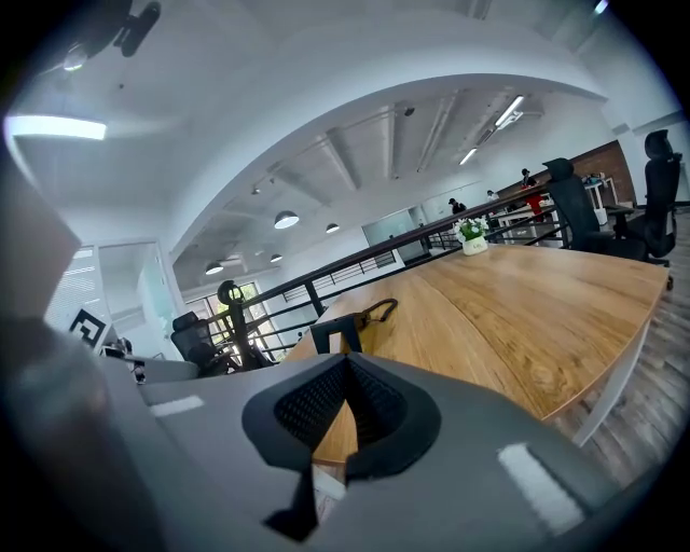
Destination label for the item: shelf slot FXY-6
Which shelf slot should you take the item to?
Shelf slot FXY-6

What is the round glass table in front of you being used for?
The table in front of you isn't glass; it has a wood-grain top.

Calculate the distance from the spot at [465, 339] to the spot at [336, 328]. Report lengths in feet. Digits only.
0.9

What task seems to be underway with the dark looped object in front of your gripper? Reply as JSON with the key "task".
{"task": "approaching or handling the object with a dark loop on the table"}

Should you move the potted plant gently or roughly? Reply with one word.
Gently

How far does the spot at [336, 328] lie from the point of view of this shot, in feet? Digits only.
1.2

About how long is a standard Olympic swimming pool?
50 metres

